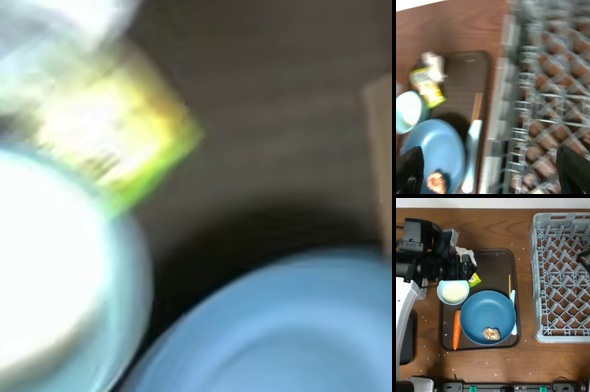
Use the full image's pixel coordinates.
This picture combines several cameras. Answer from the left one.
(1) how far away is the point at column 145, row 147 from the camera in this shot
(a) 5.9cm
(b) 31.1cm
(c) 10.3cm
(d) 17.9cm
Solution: b
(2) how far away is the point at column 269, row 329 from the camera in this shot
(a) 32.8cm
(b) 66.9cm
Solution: a
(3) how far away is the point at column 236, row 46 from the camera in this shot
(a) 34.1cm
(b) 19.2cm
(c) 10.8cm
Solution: a
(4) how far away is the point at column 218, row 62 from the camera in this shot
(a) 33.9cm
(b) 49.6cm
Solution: a
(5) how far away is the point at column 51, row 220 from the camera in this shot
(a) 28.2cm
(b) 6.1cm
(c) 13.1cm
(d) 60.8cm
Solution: a
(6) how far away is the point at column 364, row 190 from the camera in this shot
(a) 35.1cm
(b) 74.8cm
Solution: a
